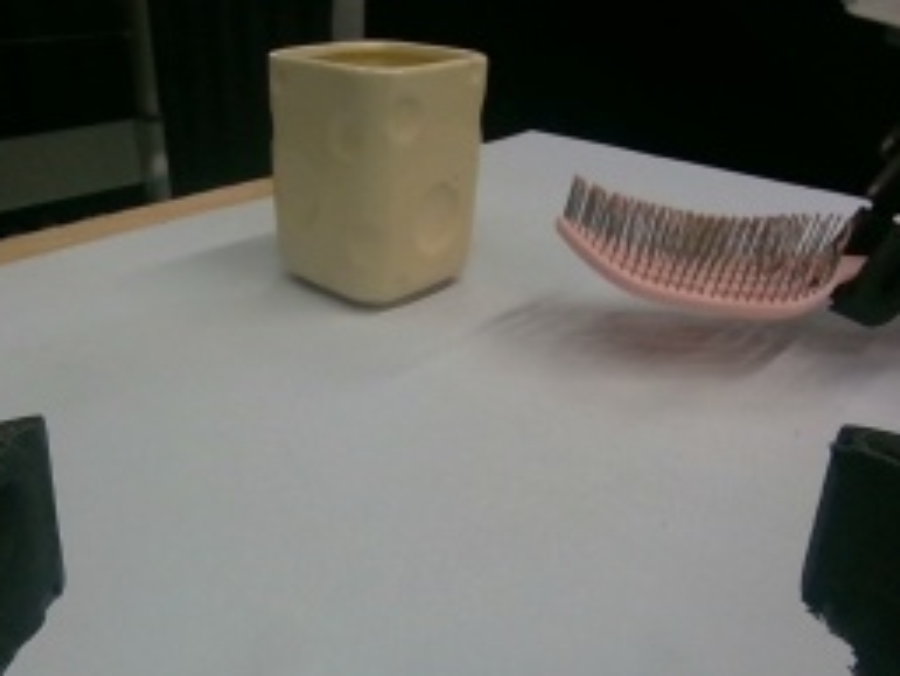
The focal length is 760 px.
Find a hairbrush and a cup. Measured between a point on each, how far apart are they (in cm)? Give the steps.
Hairbrush: at (744, 267), depth ≈ 32.4 cm
Cup: at (379, 99), depth ≈ 31.7 cm
Gap in the image plane ≈ 17.0 cm
Depth gap = 32.4 - 31.7 = 0.7 cm
Total distance = sqrt(gap in the image plane^2 + depth gap^2) = sqrt(17.0^2 + 0.7^2) = 17.0 cm
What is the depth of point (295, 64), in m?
0.335
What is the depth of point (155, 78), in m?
1.737
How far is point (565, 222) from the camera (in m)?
0.335
